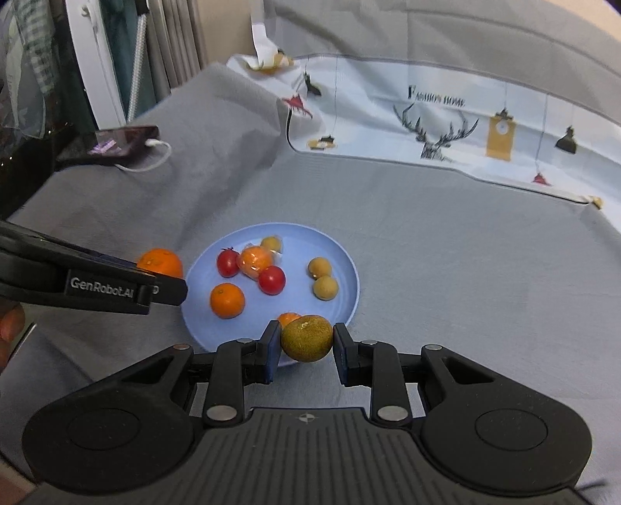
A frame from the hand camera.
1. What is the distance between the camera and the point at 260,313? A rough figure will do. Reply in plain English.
Seen from the camera, the point at 260,313 lies at a depth of 31 cm.
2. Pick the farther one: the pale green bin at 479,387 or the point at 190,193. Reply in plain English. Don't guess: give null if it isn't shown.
null
